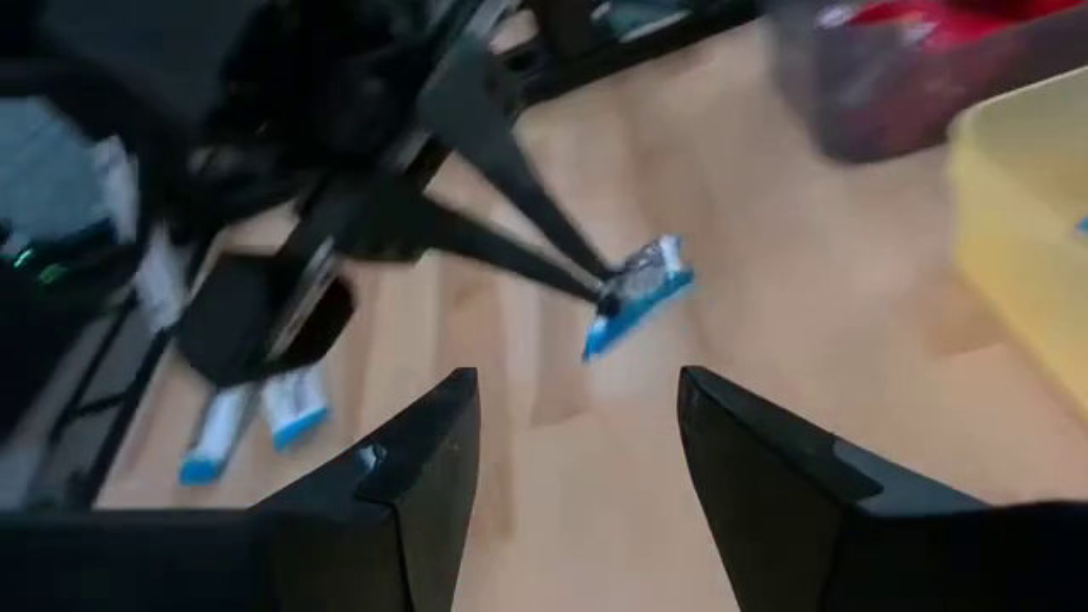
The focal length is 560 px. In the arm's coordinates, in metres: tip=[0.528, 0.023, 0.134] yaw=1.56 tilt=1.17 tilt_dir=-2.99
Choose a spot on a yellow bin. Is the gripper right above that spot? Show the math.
Yellow bin: pixel (1029, 243)
Where the gripper would land: (704, 593)
Gap right in the picture ≈ 0.130 m
Gap up in the picture ≈ 0.075 m
Picture right, in the arm's axes = (cos(yaw), sin(yaw)) = (cos(1.56), sin(1.56)) = (0.011, 1.000)
Picture up, in the arm's axes = (-sin(yaw), cos(yaw)) = (-1.000, 0.011)
Move = gap right * picture right + gap up * picture up = 0.130 * (0.011, 1.000) + 0.075 * (-1.000, 0.011) = (-0.074, 0.131) m
New position = tip + move = (0.528, 0.023) + (-0.074, 0.131) = (0.454, 0.154) m
Distance to move = sqrt((-0.074)^2 + 0.131^2) = 0.150 m
Lined up (within 0.02 m)? 0.150 >= 0.02, so no
